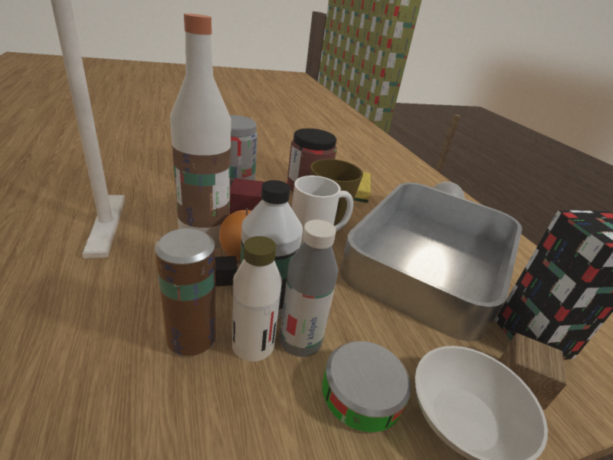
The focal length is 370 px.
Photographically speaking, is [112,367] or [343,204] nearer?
[112,367]

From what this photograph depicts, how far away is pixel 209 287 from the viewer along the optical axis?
0.36 meters

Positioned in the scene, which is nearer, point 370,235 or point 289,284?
point 289,284

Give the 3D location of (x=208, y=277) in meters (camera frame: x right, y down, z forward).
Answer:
(-0.092, 0.044, 0.349)

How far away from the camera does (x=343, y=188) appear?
576mm

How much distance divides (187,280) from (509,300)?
0.40 m

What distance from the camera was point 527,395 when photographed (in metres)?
0.37

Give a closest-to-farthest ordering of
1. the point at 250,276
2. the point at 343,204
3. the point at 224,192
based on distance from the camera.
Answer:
the point at 250,276, the point at 224,192, the point at 343,204

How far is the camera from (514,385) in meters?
0.38

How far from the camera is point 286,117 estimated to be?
1137 mm

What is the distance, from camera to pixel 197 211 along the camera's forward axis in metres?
0.51

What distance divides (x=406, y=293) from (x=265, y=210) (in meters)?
0.22

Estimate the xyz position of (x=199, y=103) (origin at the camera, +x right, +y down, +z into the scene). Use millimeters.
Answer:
(-128, -152, 442)

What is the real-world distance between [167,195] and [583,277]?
61.5cm

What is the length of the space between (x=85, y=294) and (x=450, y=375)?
0.43m

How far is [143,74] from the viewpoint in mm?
1354

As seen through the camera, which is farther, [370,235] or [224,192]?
[370,235]

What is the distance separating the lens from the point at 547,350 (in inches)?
15.83

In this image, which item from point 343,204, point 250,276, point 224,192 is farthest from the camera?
point 343,204

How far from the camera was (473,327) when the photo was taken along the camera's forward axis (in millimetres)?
449

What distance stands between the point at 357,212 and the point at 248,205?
0.22 meters

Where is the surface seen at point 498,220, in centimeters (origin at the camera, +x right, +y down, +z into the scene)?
(33.4, -1.7, 64.4)

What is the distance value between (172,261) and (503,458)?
1.121 ft
